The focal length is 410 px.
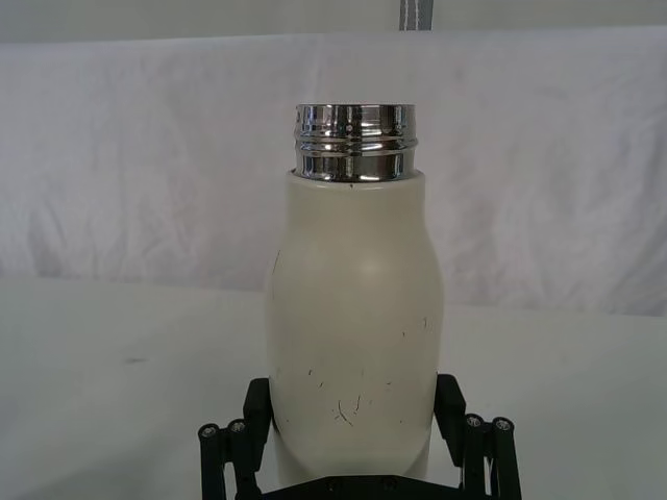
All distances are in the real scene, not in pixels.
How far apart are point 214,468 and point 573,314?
0.460 m

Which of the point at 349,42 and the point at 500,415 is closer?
the point at 500,415

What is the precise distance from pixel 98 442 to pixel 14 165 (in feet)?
1.629

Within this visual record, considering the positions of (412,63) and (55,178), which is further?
(55,178)

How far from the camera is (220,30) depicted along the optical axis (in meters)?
0.706

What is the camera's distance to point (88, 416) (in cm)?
32.0

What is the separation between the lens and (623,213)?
48.7 cm

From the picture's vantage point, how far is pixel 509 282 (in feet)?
1.763

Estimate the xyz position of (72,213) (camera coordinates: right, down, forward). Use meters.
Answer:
(-0.392, -0.064, 0.602)

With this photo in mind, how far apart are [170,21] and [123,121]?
0.940ft

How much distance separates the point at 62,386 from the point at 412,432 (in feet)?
1.118

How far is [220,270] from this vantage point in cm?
59.7

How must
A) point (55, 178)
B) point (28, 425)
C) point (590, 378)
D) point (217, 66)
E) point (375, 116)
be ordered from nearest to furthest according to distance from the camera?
point (375, 116) < point (28, 425) < point (590, 378) < point (217, 66) < point (55, 178)

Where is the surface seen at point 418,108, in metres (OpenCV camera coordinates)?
(0.096, -0.175, 0.484)

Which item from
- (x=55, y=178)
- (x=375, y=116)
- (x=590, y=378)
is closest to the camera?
(x=375, y=116)

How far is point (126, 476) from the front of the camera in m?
0.266

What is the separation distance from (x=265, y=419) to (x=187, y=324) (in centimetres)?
33.4

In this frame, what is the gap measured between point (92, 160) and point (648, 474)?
68.1 cm

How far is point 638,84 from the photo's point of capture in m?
0.444

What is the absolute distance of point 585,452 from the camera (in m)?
0.279

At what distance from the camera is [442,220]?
52.3 cm

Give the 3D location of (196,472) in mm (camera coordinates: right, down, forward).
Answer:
(-93, 143, 269)

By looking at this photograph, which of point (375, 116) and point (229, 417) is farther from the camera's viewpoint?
point (229, 417)
